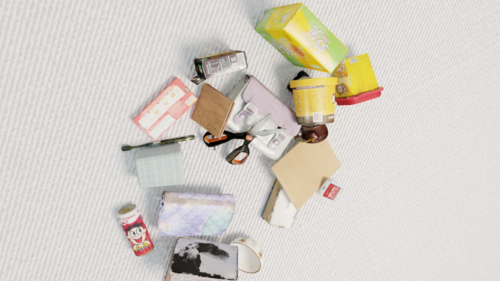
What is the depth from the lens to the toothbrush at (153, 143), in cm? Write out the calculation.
Opposite edges: (121, 148), (195, 137)
Physical size across the view ≈ 19.0 cm
Apparent size = sqrt((195 - 121)^2 + (148 - 137)^2) = 75 px
Focal length ≈ 360 px
Distance from the camera = focal length * physical size / apparent size = 360 * 19.0 / 75 = 91.2 cm
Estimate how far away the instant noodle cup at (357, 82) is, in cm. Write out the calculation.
Opposite edges: (335, 99), (382, 87)
Physical size across the view ≈ 13.5 cm
Apparent size = sqrt((382 - 335)^2 + (99 - 87)^2) = 49 px
Distance from the camera = focal length * physical size / apparent size = 360 * 13.5 / 49 = 99.2 cm
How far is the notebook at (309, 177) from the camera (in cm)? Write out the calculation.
Opposite edges: (283, 188), (330, 146)
Physical size across the view ≈ 18.1 cm
Apparent size = sqrt((330 - 283)^2 + (188 - 146)^2) = 63 px
Distance from the camera = focal length * physical size / apparent size = 360 * 18.1 / 63 = 103.4 cm
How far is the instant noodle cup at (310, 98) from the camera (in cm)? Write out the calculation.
Opposite edges: (313, 78), (313, 125)
Physical size across the view ≈ 12.1 cm
Apparent size = 125 - 78 = 47 px
Distance from the camera = focal length * physical size / apparent size = 360 * 12.1 / 47 = 92.7 cm
